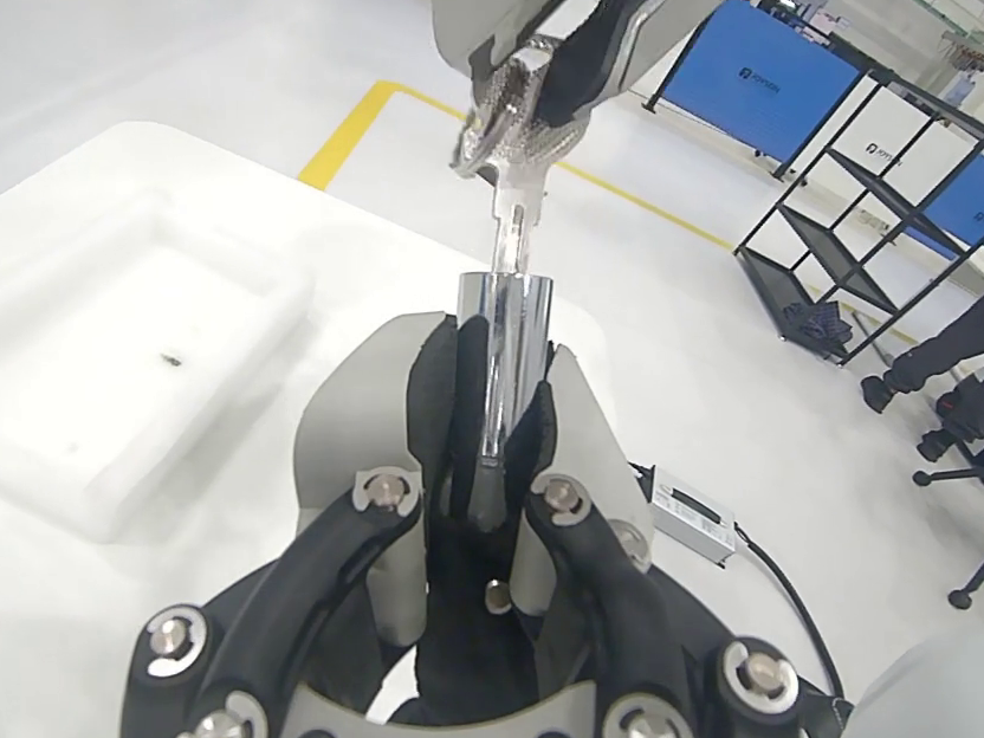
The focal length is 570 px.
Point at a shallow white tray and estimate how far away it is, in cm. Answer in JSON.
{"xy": [63, 388], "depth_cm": 35.7}
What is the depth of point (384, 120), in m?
2.486
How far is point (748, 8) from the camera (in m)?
4.437
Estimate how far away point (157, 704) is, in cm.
6.3
